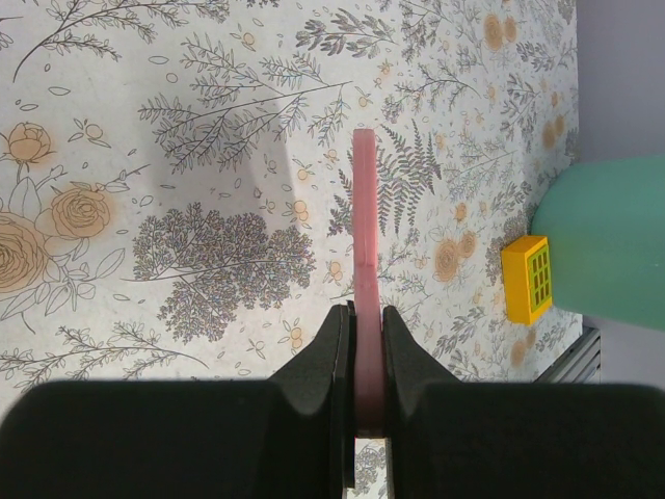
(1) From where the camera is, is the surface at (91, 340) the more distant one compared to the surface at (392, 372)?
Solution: Yes.
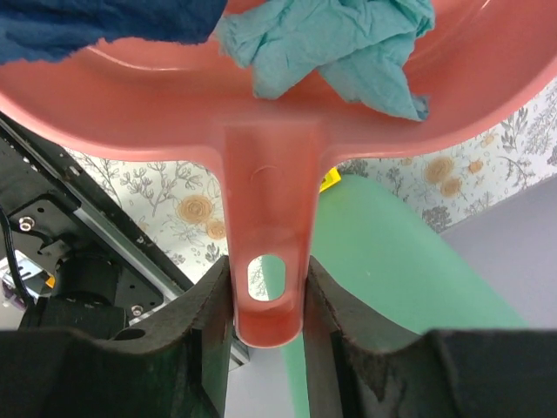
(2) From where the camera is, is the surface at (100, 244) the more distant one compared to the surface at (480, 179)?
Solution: No.
